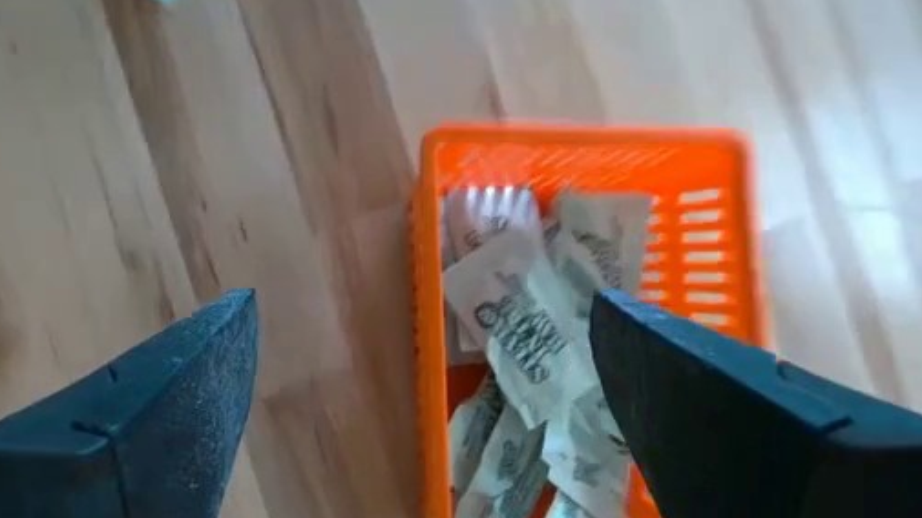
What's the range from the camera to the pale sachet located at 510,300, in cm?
19.8 cm
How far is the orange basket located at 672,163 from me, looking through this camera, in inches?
8.1 in
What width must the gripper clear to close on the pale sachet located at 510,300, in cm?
3.6 cm
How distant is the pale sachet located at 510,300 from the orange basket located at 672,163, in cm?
7.4 cm
